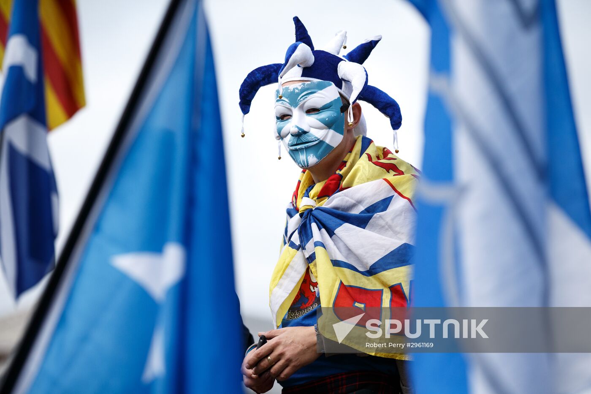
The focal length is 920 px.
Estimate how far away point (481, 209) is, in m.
1.475
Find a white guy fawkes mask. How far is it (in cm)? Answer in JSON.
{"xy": [310, 120], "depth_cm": 225.5}
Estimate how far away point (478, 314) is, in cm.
145.9
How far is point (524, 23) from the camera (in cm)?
150.4
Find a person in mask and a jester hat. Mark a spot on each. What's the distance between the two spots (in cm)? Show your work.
Person in mask: at (334, 221), depth ≈ 214.8 cm
Jester hat: at (323, 71), depth ≈ 231.2 cm
Difference in the image plane ≈ 37.4 cm
Depth difference = 231.2 - 214.8 = 16.4 cm
Total distance = √(difference in the image plane² + depth difference²) = √(37.4² + 16.4²) = 40.8 cm
